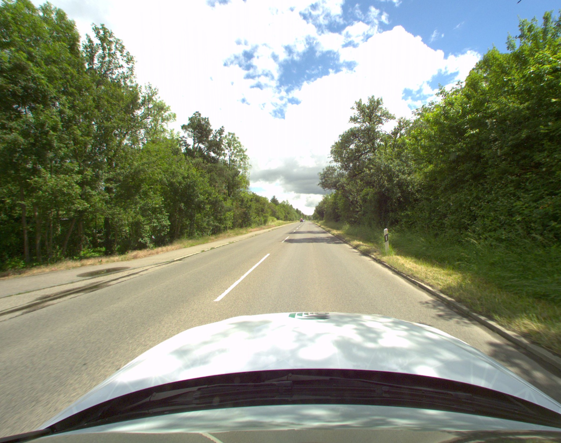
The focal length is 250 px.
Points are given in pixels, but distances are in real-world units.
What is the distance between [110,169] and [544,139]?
18.0m

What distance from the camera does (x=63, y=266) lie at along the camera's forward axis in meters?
11.0

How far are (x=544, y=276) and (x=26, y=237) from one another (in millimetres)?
21533

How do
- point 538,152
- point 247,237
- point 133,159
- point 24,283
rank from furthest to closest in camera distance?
point 247,237, point 133,159, point 24,283, point 538,152

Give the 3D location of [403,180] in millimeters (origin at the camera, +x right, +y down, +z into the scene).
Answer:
(7724, -2511, 14773)

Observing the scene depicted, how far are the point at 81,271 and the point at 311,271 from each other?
27.5 ft

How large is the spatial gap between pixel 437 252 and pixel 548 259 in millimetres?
3454

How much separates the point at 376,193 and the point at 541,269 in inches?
506

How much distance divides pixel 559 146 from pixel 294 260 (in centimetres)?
916

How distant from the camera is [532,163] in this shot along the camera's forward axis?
7.42m

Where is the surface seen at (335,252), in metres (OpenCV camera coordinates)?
(2.57, 1.39, 11.17)

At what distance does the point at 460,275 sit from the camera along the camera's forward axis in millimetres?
5995

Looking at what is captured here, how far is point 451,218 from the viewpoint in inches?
370

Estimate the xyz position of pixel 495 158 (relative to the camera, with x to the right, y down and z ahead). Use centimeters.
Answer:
(784, -227, 827)

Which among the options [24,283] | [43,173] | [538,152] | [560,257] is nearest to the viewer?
[560,257]

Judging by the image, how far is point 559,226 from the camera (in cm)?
570

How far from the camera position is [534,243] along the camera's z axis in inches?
229

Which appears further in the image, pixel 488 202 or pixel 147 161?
pixel 147 161

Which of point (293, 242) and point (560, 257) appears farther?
point (293, 242)

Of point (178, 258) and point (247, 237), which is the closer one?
point (178, 258)

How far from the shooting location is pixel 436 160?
992 centimetres

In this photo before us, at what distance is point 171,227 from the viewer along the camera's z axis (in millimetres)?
20915

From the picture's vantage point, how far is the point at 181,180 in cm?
1864
